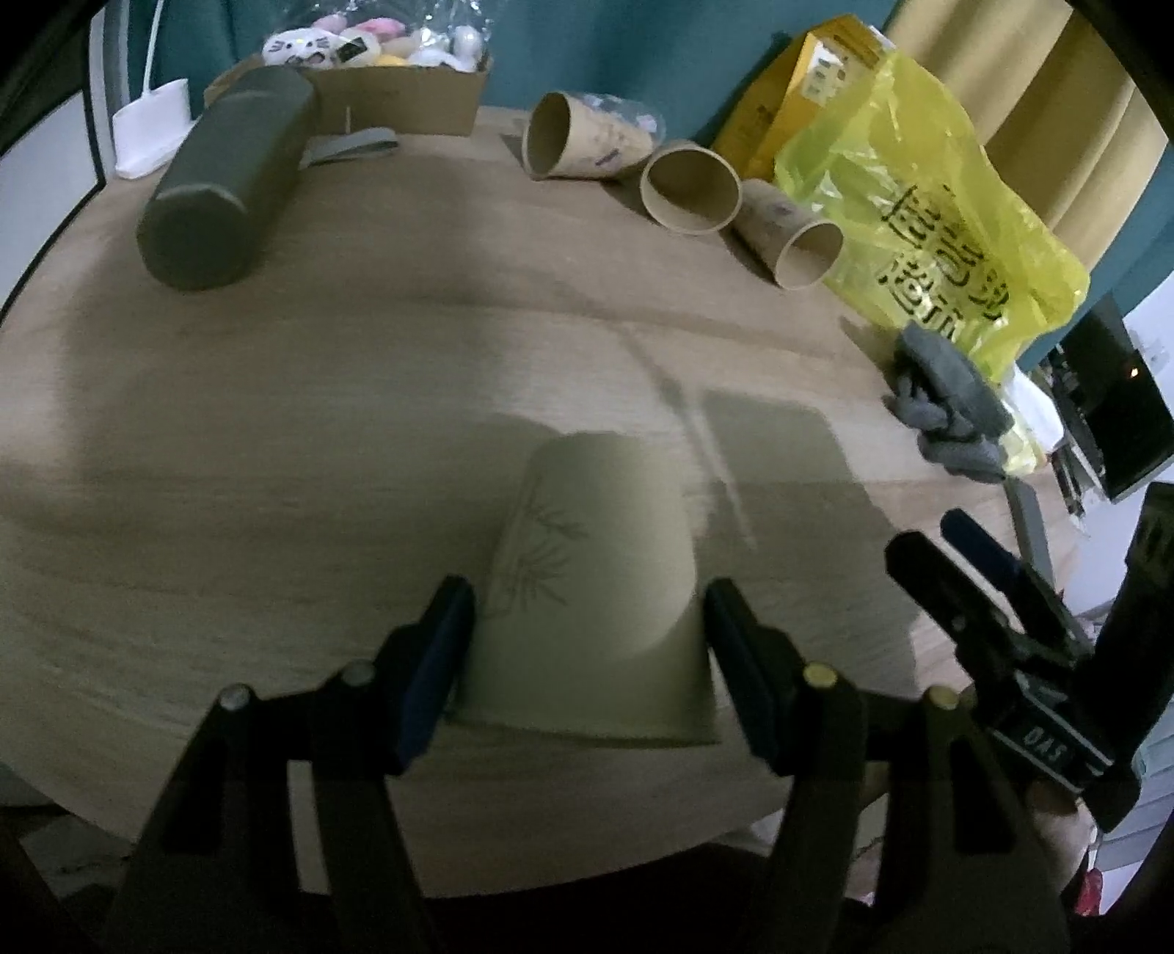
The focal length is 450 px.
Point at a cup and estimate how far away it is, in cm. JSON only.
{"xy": [588, 641], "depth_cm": 8.9}
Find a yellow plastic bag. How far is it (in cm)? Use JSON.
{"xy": [927, 230], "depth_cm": 28.1}
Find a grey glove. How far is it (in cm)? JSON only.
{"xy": [943, 398], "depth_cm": 26.7}
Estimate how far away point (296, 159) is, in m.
0.189
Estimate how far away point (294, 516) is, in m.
0.136
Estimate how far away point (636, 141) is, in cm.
27.2
